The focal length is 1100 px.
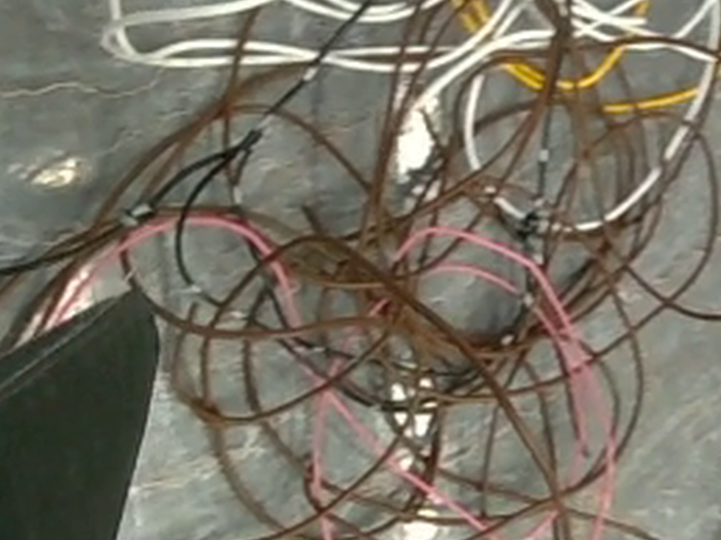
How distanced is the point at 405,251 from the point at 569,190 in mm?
63

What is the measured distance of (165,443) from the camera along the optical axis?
0.258 meters

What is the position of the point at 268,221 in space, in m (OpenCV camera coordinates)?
(-0.021, -0.012, 0.256)

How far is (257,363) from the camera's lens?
10.46 inches

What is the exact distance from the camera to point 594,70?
12.11 inches

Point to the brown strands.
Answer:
(460, 307)

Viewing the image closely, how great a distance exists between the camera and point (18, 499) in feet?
0.365

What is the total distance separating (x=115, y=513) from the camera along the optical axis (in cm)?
13.9

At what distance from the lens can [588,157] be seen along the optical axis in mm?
305

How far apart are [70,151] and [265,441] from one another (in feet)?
0.274

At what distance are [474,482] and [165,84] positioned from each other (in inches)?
5.40

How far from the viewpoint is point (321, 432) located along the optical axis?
27.7 centimetres

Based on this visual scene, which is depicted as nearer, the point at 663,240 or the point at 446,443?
the point at 446,443

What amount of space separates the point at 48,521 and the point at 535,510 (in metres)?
0.221

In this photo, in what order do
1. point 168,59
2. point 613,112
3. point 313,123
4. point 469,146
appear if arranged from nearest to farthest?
point 168,59 < point 313,123 < point 469,146 < point 613,112

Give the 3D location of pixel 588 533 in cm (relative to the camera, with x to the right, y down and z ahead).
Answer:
(7.0, 8.0, 33.3)

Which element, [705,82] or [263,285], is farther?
[705,82]

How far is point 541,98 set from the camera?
0.885ft
